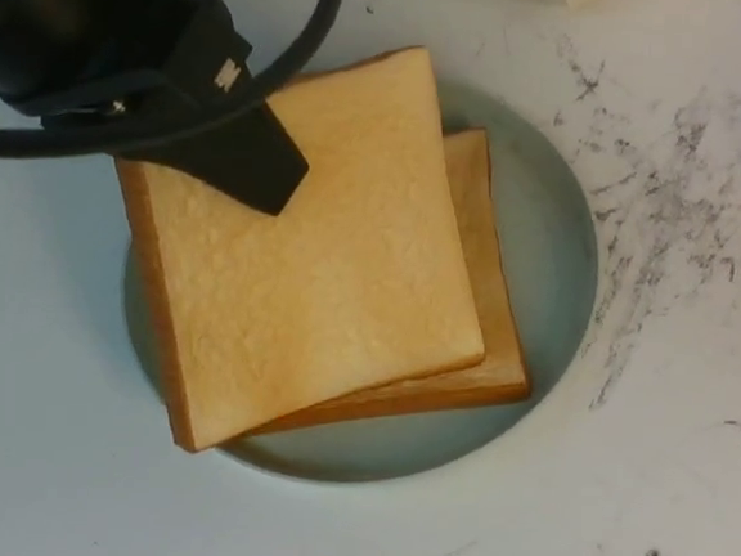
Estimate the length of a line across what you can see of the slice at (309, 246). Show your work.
Real size ≈ 12.2 cm
Edge pixels: (147, 296), (452, 204)
Apparent size = √((452 − 147)² + (296 − 204)²) = 319 px
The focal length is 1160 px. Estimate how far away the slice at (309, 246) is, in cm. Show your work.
Depth = focal length × real size ÷ apparent size = 1160 × 12.2 ÷ 319 = 44.4 cm
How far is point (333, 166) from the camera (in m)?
0.455
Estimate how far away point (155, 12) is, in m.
0.337
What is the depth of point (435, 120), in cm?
46.3
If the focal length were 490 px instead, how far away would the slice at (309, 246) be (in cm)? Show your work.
Depth = focal length × real size ÷ apparent size = 490 × 12.2 ÷ 319 = 18.7 cm
